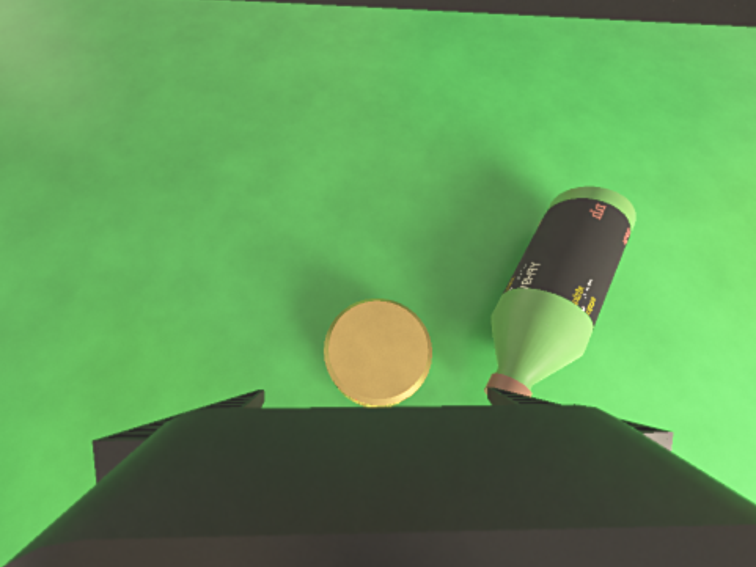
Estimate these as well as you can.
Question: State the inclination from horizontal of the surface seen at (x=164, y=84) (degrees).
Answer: roughly 0 deg

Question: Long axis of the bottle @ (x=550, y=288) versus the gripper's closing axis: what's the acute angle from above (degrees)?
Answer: roughly 56 deg

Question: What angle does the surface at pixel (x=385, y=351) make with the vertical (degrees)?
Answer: roughly 90 deg

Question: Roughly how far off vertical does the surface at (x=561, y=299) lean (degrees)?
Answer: roughly 84 deg

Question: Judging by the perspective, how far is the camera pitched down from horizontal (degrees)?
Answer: roughly 66 deg

